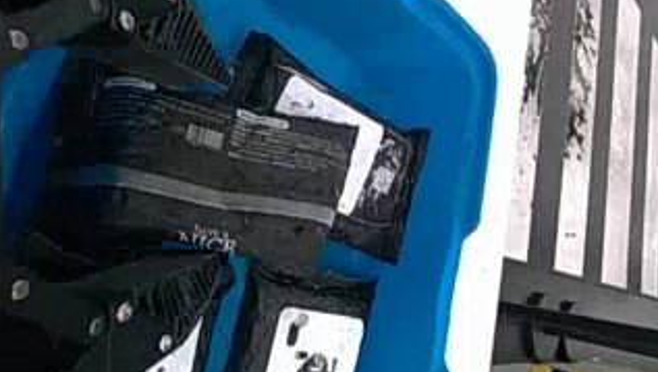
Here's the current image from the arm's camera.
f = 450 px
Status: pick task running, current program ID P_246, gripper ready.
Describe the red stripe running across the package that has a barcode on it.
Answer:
The stripe on that package is grey, not red.
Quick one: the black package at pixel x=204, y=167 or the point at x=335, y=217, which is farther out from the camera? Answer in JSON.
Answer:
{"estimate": "point at x=335, y=217"}
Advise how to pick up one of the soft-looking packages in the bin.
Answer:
Grip it gently, without puncturing the wrapper.
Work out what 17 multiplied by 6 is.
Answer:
17 multiplied by 6 is 102.
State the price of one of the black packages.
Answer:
Can't tell from the photo.
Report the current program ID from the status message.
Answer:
The current program ID is P_246.
